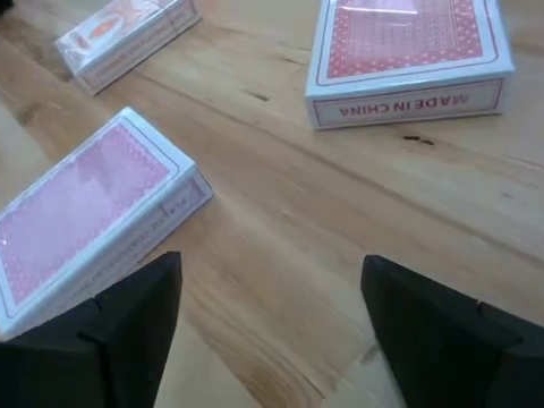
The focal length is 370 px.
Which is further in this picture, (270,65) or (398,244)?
(270,65)

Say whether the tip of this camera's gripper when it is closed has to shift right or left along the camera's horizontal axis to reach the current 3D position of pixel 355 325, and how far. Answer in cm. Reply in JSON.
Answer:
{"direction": "right", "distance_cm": 2.3}

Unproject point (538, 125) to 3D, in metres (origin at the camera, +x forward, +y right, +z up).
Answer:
(0.125, 0.085, 0.025)

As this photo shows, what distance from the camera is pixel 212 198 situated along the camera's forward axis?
14.7 cm

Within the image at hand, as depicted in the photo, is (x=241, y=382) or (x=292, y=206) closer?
(x=241, y=382)

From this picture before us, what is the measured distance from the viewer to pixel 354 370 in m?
0.10

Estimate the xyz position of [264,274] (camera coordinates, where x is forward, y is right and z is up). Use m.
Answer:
(0.123, -0.003, -0.023)

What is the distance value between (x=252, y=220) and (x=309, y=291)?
0.04 meters

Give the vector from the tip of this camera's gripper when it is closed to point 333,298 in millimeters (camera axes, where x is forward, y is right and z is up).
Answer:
(3, 18, -10)

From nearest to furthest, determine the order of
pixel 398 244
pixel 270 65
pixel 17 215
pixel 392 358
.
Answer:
pixel 392 358 → pixel 398 244 → pixel 17 215 → pixel 270 65

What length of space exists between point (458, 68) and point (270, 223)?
0.08 meters

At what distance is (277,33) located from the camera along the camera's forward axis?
198 mm

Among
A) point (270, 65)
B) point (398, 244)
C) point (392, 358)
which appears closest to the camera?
point (392, 358)

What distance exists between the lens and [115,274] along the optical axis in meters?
0.14

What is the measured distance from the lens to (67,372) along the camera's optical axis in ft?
0.15

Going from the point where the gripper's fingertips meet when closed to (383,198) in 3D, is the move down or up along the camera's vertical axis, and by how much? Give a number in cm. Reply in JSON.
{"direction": "up", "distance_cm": 2.1}

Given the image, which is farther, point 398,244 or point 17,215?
point 17,215

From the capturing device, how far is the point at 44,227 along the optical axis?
5.48 inches

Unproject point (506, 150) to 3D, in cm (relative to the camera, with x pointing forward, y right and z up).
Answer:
(12.4, 7.4, 1.7)

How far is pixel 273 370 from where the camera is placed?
10.5 cm

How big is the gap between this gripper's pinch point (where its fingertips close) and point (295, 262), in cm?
1.4

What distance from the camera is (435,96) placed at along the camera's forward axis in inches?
5.07

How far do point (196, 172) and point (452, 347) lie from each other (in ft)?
0.32

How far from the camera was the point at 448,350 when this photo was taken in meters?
0.07

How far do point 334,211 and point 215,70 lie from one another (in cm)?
11.3

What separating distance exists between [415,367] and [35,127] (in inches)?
9.63
